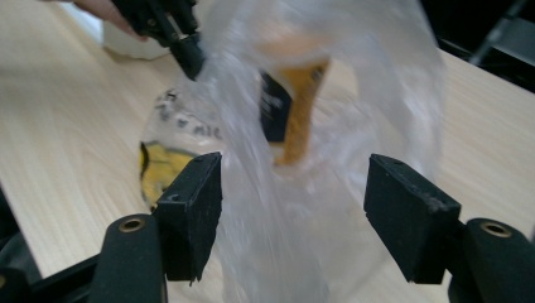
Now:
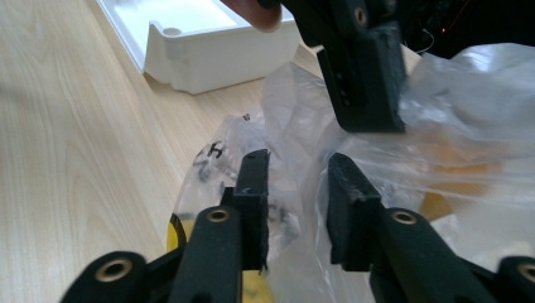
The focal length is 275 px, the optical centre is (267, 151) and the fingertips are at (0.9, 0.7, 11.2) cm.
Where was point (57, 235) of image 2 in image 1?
[60, 166]
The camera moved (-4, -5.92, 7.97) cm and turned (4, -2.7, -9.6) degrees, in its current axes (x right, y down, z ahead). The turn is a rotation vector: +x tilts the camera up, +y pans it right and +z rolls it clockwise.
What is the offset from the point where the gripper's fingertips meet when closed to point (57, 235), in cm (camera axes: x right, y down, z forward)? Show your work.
Match in image 1: (60, 166)
Lens distortion: small
Corrected for the turn = (60, 166) rotated by (-4, 2.7, 9.6) degrees = (78, 152)
Parallax in y = 152 - 235 = -83 px
Pixels from centre = 152 - 151 = 1 px
Depth = (focal length * move down - pixels from centre * move ahead) / parallax = (275 * (-5.92) - 1 * 7.97) / (-83) = (-1628 - 7.97) / (-83) = -1635.97 / (-83) = 19.7 cm
Right of the camera ≈ -15.2 cm
Down from the camera ≈ 6.1 cm
Offset = (right, down, depth) - fingertips = (-15.2, 6.1, 19.7) - (0.9, 0.7, 11.2) = (-16.1, 5.4, 8.5) cm
Between the fingers? no
